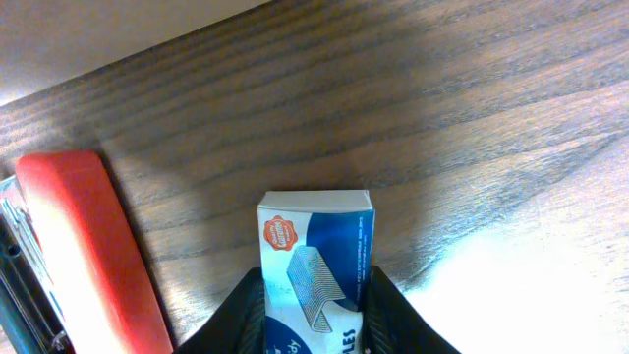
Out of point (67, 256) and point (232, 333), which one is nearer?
point (232, 333)

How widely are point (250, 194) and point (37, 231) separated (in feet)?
0.185

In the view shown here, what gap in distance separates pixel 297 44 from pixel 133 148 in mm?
60

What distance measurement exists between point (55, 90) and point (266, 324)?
95 millimetres

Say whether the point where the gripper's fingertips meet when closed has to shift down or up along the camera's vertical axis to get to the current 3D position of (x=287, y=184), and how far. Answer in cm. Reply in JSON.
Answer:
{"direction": "up", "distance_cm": 3.2}

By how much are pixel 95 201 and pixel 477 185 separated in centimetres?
10.9

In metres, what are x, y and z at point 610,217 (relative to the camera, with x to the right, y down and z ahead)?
(0.083, 0.012, 0.088)

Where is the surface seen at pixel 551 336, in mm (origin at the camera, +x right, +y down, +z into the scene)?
(73, 49, 96)

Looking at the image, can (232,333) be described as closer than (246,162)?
Yes

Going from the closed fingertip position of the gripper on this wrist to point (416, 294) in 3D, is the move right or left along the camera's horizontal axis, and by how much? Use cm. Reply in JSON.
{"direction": "right", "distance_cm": 3.2}

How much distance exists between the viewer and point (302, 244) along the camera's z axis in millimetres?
75

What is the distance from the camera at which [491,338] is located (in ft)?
0.321

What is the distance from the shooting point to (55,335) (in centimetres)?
9.5

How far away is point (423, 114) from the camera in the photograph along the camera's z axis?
0.088 m

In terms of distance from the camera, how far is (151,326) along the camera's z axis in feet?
0.325

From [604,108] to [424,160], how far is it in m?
0.048

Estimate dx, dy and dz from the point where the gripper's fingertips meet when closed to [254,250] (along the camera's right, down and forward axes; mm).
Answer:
(-18, -11, 6)

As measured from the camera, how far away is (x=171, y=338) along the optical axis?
11.0 centimetres

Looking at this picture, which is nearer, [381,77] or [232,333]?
[232,333]

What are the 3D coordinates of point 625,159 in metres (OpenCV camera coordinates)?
(0.084, -0.004, 0.085)

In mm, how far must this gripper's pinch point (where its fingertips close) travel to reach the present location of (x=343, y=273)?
24

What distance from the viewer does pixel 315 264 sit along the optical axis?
0.247 feet

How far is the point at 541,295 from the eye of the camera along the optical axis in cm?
9.4

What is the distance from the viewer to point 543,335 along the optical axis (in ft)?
0.314
